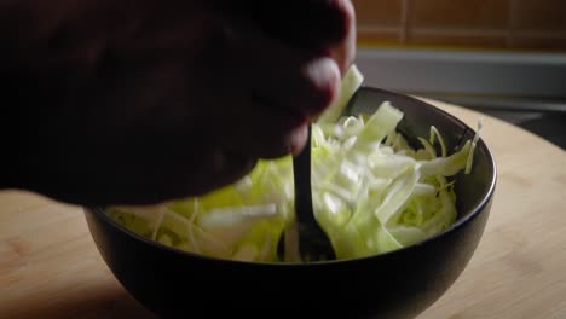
By my estimate, point [241, 56] is 424 millimeters from the camera.
Relative to the camera, the bowl rim sits at a depth of 466 millimeters.
Point [42, 80] appears at a camera distance of 408 millimeters.
Point [42, 80] lies at a distance from the bowl rim located at [345, 260] of about 134 millimeters.
